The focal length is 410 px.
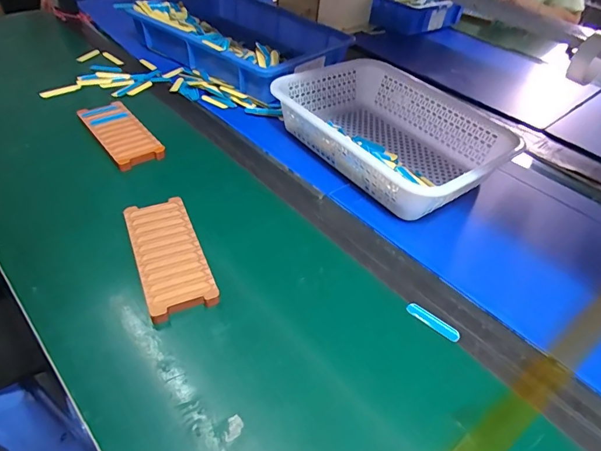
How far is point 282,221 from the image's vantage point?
557mm

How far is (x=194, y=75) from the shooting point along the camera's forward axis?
0.822 metres

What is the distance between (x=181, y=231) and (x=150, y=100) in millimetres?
362

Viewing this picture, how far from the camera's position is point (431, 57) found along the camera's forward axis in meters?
1.351

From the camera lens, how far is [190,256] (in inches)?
19.06

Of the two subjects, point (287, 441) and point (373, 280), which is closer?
point (287, 441)

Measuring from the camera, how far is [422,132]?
75.1 centimetres

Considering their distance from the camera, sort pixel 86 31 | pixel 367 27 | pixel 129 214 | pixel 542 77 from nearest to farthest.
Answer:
pixel 129 214
pixel 86 31
pixel 367 27
pixel 542 77

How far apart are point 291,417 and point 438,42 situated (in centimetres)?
124.5

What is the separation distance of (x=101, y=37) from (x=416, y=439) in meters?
0.953

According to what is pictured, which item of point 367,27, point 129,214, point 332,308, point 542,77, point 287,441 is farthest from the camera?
point 542,77

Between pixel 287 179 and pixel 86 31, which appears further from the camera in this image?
pixel 86 31

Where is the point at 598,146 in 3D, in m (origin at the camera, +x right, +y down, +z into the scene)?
(0.704, -0.186, 0.964)

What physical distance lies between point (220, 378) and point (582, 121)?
41.46 inches

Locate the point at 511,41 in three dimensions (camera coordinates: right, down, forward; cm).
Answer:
(77.7, -67.5, 150.4)

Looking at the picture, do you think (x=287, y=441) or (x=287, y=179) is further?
(x=287, y=179)

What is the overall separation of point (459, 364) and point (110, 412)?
34.6 cm

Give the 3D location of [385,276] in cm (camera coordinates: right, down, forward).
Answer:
(10.5, 6.3, 50.3)

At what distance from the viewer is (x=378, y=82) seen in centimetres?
79.8

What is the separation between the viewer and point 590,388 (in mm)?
428

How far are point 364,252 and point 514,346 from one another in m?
0.198

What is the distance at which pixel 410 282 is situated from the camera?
0.501 meters

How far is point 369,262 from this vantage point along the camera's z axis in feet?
1.701
